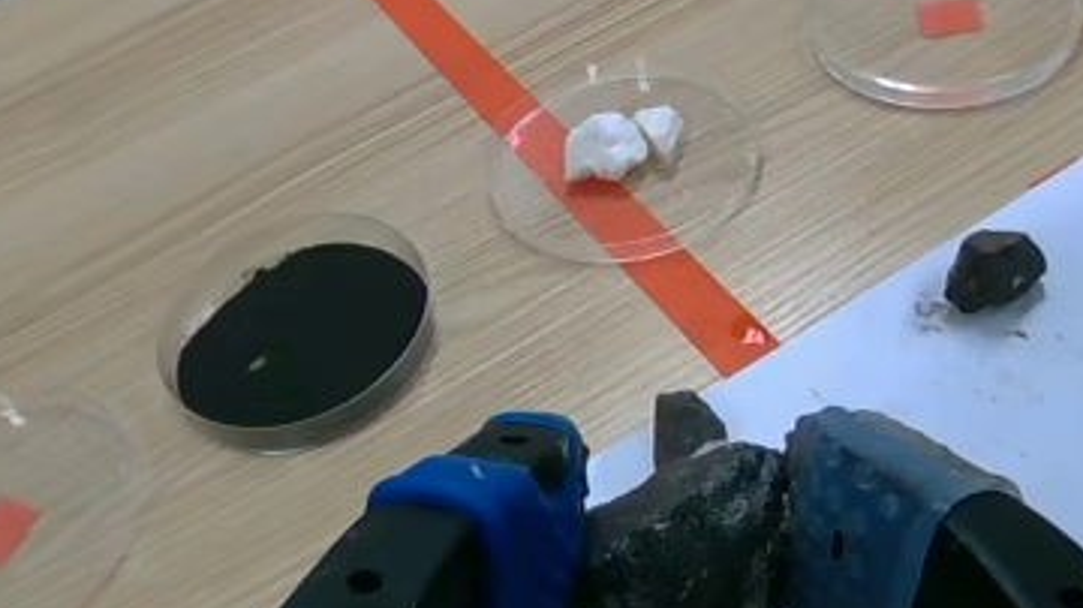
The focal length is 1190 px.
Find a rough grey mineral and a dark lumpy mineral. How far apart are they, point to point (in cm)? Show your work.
Rough grey mineral: pixel (681, 582), depth ≈ 13.9 cm
Dark lumpy mineral: pixel (997, 266), depth ≈ 32.7 cm
Difference across the image ≈ 12.8 cm
Depth difference = 32.7 - 13.9 = 18.8 cm
Distance = √(difference across the image² + depth difference²) = √(12.8² + 18.8²) = 22.7 cm
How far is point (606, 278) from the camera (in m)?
0.38
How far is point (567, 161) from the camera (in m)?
0.39
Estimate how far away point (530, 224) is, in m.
0.39
